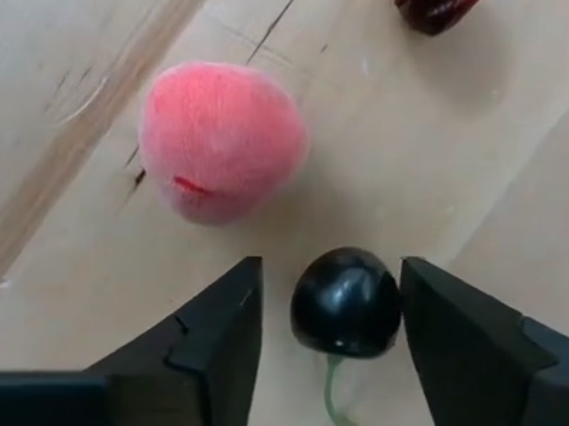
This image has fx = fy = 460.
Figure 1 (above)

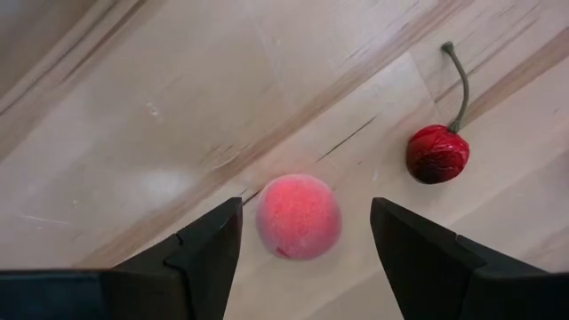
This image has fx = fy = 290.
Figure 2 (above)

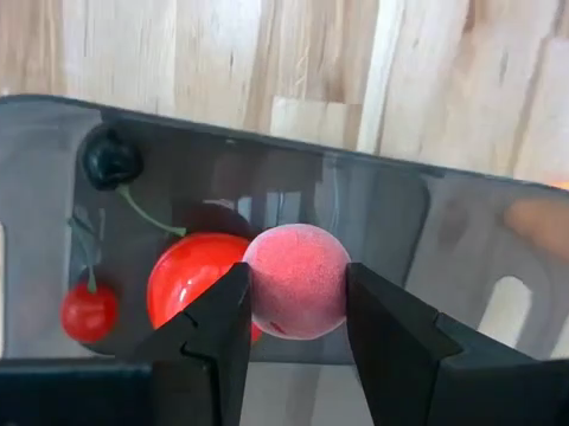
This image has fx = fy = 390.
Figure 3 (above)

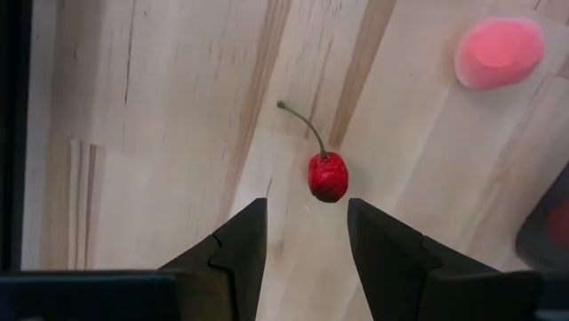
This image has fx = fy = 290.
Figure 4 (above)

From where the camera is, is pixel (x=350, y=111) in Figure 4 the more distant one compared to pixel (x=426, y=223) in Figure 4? no
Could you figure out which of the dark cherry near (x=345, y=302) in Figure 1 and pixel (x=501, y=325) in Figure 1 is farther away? dark cherry near (x=345, y=302) in Figure 1
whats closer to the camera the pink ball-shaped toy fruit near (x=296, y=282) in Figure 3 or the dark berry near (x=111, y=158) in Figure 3 pink ball-shaped toy fruit
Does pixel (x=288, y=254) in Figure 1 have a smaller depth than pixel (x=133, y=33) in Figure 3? yes
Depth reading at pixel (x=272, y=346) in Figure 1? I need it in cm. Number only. 11.9
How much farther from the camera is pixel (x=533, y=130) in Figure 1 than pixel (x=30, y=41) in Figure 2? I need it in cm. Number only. 2.4
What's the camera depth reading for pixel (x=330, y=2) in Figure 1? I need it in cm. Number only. 10.8
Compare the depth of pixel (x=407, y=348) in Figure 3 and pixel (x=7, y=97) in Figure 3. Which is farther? pixel (x=7, y=97) in Figure 3
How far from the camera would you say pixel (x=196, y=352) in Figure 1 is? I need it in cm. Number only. 6.3
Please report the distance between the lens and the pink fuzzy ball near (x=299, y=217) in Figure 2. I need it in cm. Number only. 10.1
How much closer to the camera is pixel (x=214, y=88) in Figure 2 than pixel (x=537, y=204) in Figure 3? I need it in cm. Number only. 10.9
